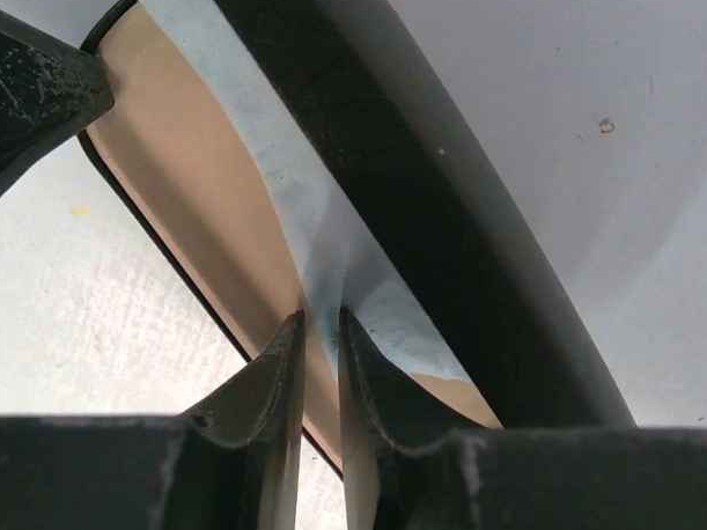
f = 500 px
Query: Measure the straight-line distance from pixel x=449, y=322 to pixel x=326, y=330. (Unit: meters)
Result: ~0.054 m
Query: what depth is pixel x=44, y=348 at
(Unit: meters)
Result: 0.155 m or so.
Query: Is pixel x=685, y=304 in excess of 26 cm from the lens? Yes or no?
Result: no
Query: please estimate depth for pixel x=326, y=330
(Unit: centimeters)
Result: Pixel x=326, y=330 sits about 15.0 cm away.
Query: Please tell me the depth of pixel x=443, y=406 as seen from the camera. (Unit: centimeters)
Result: 8.4 cm or so.
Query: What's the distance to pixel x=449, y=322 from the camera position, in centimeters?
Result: Depth: 10.5 cm.
